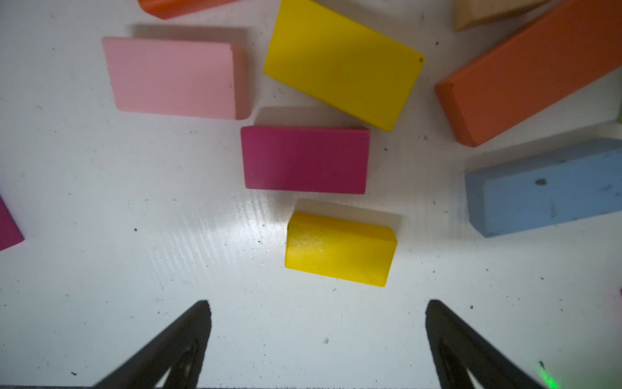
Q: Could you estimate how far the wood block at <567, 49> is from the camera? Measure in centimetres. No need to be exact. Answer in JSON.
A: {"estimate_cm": 8}
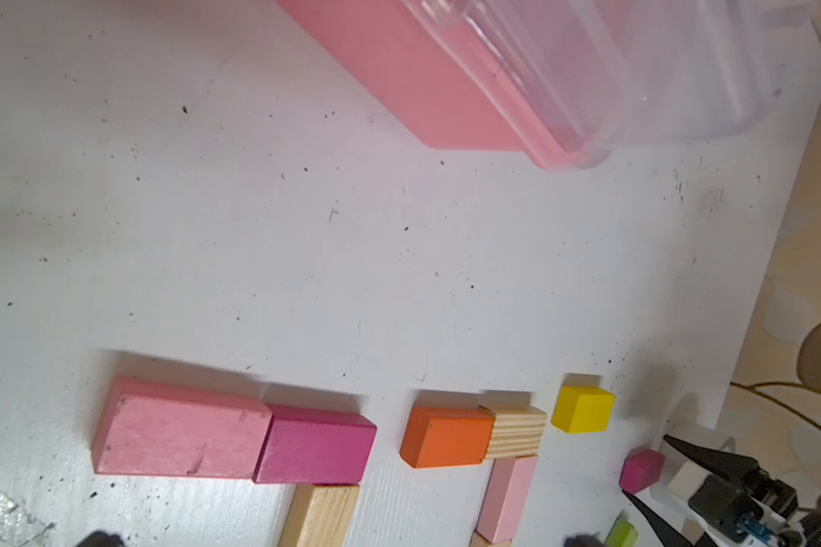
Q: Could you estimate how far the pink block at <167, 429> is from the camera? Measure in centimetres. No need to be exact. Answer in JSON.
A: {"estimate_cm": 16}
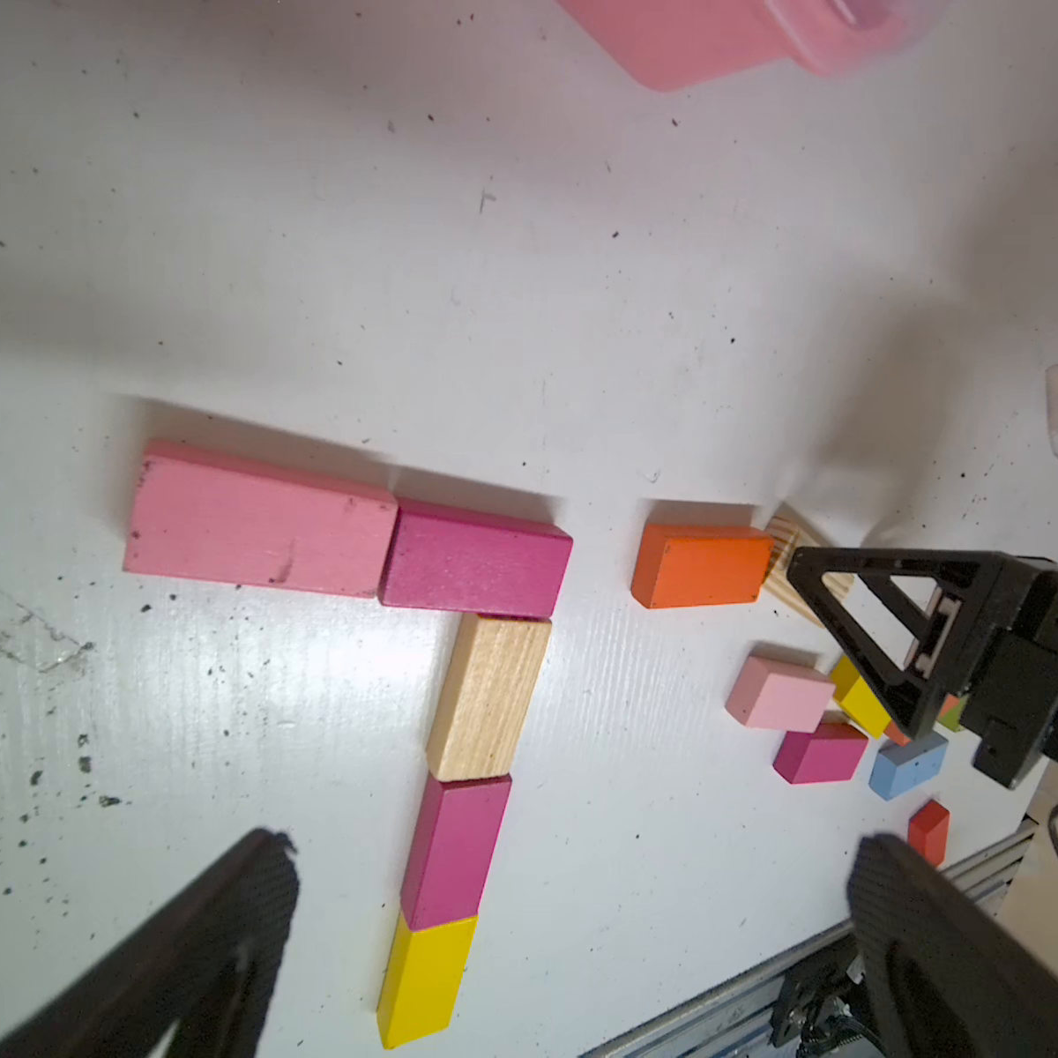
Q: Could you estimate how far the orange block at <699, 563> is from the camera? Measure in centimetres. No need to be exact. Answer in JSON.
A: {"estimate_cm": 24}
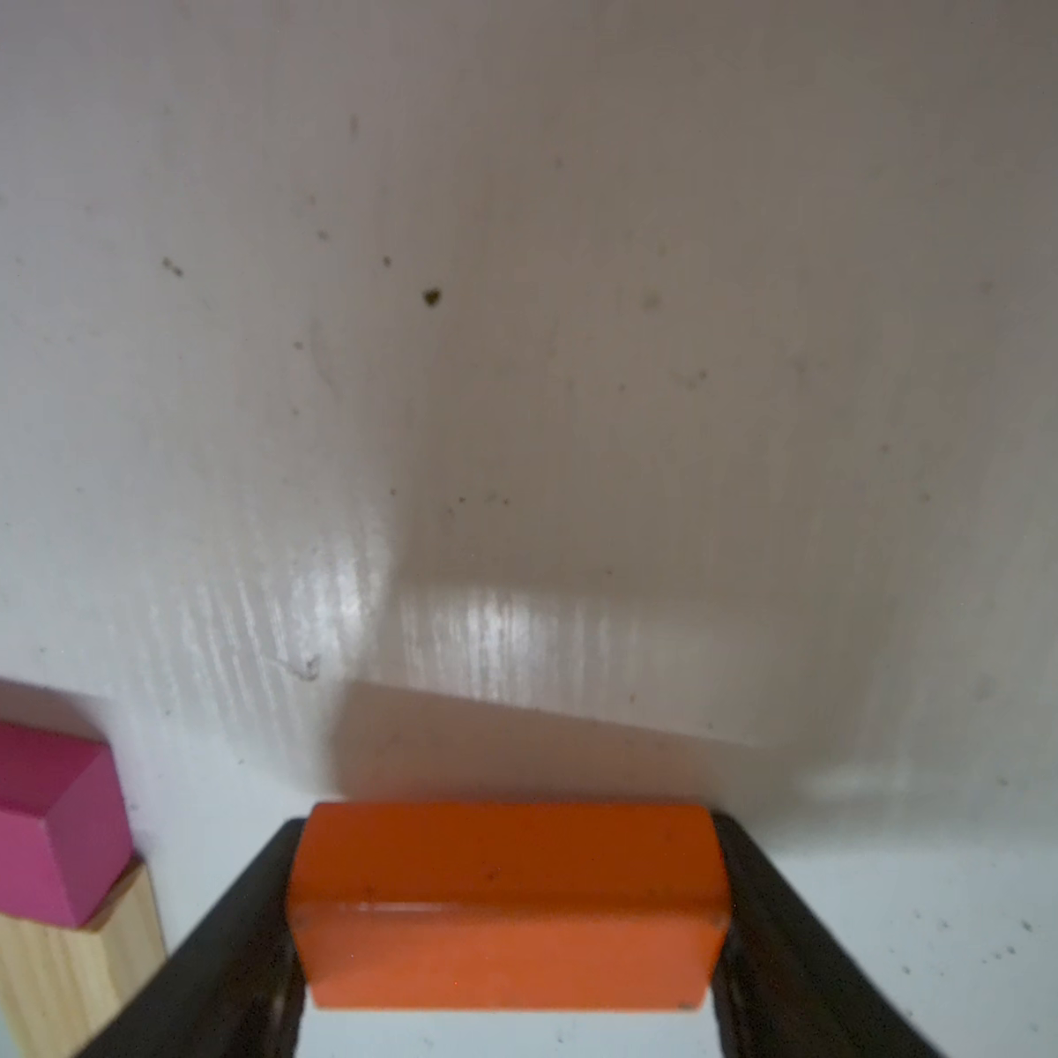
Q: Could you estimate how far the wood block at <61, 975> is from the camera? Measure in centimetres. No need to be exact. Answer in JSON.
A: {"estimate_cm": 12}
